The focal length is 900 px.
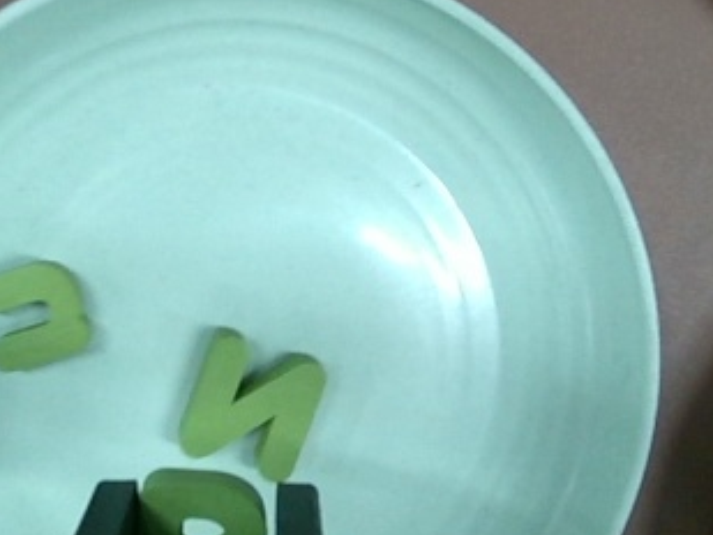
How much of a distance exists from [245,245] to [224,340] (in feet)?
0.079

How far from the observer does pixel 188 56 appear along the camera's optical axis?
207 mm

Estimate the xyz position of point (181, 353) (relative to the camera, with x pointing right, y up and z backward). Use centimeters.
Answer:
(-4.4, -2.2, -22.3)

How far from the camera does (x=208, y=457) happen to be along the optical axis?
0.228 m

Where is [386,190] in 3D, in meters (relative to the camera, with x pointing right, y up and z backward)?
(0.007, 0.020, -0.228)

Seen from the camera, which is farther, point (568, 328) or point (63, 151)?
point (568, 328)

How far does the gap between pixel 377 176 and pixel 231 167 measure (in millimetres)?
37

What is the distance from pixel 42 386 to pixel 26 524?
0.035 m

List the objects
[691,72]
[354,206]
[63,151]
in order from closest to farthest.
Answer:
[63,151]
[354,206]
[691,72]

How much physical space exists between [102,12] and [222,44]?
2.9 cm

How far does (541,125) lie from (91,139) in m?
0.108

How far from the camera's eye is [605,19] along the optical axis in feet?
0.789

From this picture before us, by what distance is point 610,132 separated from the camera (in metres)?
0.245

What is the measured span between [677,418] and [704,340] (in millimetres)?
23

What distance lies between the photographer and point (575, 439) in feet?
0.779

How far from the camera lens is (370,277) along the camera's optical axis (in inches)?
9.10

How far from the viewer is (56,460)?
0.716 feet

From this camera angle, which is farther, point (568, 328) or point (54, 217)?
point (568, 328)

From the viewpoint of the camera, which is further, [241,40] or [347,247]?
[347,247]

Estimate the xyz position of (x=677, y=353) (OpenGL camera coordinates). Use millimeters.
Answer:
(88, -24, -259)

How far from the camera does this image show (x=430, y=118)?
0.732 ft

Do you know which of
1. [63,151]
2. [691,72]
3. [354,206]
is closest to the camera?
[63,151]

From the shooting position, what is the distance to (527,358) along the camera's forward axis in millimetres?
239
